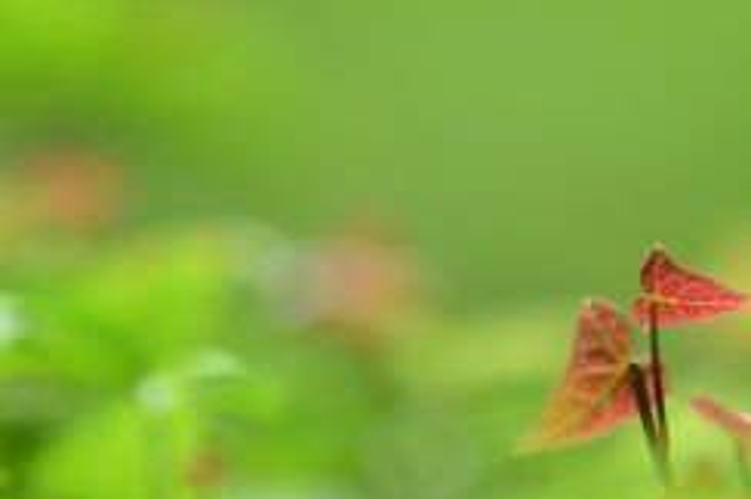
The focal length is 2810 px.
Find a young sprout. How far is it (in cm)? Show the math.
Position in the image: (678, 309)
Opposite edges: (666, 454), (687, 269)
Size in the image = sqrt((687 - 666)**2 + (454 - 269)**2) = 186 px
Real size ~ 2.8 cm
Distance from the camera = focal length * real size / size in the image = 2810 * 2.8 / 186 = 42.3 cm
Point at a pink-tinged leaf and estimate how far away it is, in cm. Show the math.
Position in the image: (592, 380)
Opposite edges: (561, 445), (620, 312)
Size in the image = sqrt((620 - 561)**2 + (445 - 312)**2) = 145 px
Real size ~ 2.2 cm
Distance from the camera = focal length * real size / size in the image = 2810 * 2.2 / 145 = 42.6 cm
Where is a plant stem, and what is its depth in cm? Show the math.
Position in the image: (657, 374)
Opposite edges: (650, 300), (666, 454)
Size in the image = sqrt((666 - 650)**2 + (454 - 300)**2) = 155 px
Real size ~ 2.3 cm
Distance from the camera = focal length * real size / size in the image = 2810 * 2.3 / 155 = 41.7 cm
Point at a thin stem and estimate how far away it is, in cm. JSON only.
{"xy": [158, 494], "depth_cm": 49.2}
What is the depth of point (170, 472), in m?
0.489
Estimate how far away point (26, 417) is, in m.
0.585
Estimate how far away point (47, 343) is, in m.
0.484
